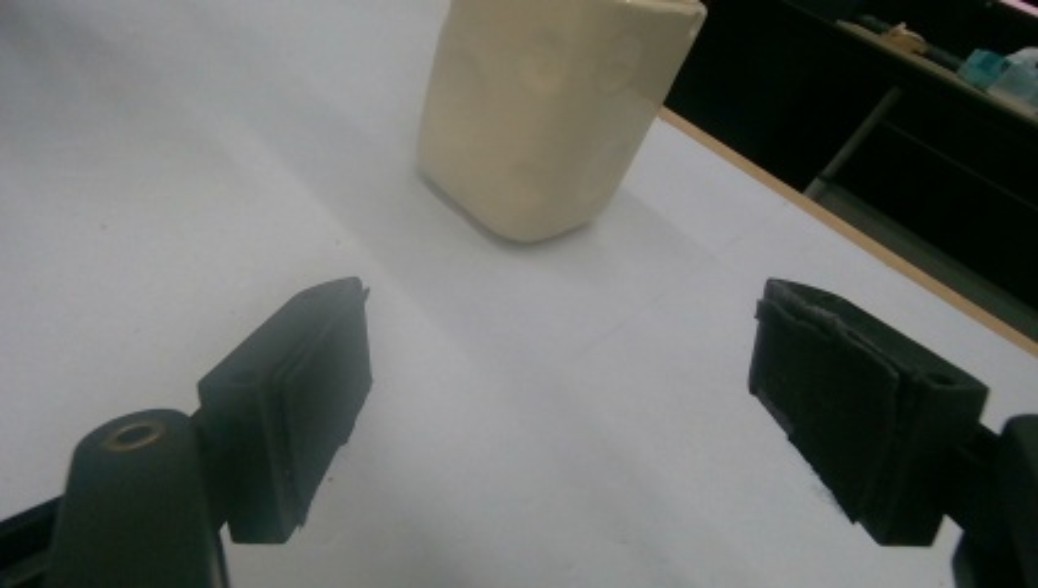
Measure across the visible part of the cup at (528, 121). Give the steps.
Actual size ≈ 10.0 cm
Endpoints: (422, 121), (652, 121)
Size in pixels = 652 - 422 = 230 px
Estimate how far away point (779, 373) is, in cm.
9.1
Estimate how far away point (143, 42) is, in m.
0.265
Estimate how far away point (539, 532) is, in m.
0.147
